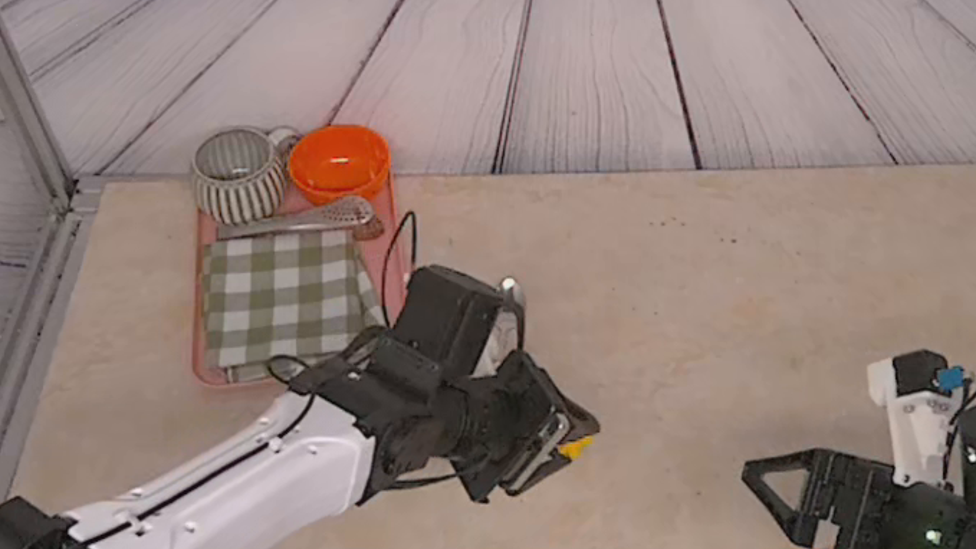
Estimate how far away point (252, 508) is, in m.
0.54
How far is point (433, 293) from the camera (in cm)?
69.6
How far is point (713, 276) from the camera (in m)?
1.16
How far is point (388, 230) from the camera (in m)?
1.19
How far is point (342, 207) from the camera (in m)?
1.15
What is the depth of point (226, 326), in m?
1.09
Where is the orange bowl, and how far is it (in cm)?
(334, 165), 120.6 cm
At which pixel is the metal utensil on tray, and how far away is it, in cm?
(352, 217), 113.9 cm
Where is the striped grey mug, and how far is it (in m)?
(233, 168), 1.227 m
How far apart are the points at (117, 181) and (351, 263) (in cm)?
32.6
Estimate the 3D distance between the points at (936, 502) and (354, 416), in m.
0.38
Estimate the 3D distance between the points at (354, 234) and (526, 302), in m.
0.20
